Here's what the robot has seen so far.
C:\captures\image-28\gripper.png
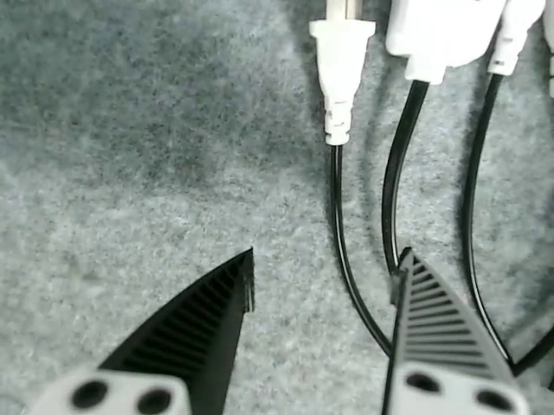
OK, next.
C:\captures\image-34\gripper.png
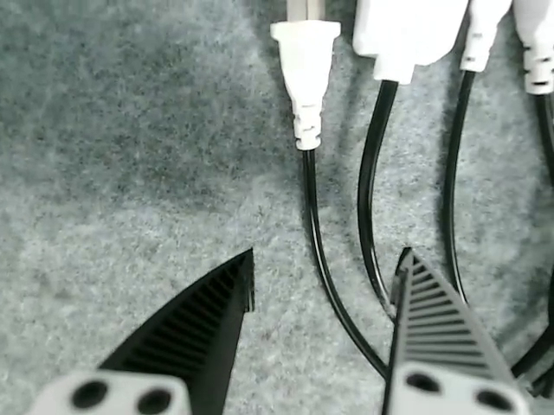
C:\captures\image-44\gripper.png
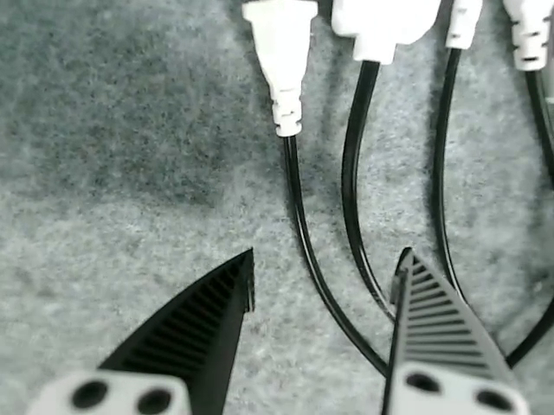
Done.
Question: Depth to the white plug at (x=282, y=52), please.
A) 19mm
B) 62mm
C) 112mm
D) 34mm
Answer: C

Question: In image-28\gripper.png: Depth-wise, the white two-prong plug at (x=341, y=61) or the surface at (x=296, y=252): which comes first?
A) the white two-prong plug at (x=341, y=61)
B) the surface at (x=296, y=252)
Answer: A

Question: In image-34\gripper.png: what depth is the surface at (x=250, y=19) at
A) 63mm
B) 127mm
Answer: B

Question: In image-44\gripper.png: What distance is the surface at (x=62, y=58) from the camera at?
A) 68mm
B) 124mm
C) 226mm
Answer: B

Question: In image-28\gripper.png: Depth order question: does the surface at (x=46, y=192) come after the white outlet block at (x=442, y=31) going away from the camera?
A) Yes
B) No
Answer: A

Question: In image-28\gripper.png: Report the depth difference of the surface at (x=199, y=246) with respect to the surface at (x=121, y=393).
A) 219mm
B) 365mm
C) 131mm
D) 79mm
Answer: D

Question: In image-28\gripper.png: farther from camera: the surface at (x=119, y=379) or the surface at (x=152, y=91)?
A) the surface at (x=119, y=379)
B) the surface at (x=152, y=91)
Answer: B

